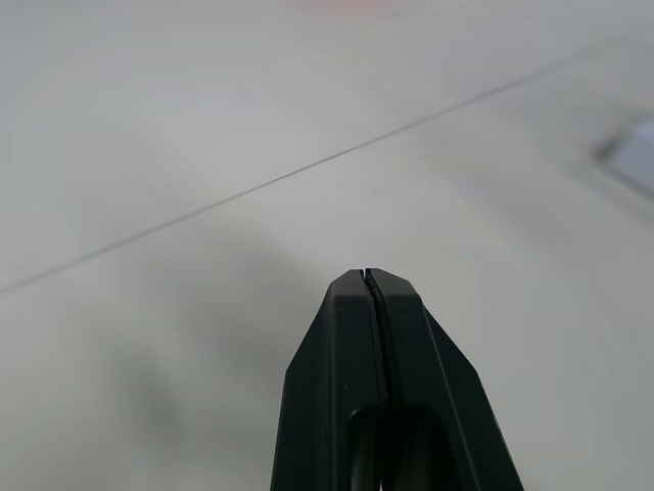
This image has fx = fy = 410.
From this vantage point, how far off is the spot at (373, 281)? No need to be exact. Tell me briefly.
About 82 millimetres from the camera.
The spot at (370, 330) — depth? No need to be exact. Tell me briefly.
Somewhere near 67 millimetres.
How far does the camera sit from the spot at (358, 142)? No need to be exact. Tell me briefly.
251 millimetres from the camera.
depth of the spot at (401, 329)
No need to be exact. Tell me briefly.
I'd estimate 67 millimetres.
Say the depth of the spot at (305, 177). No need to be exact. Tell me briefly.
229 millimetres, roughly.
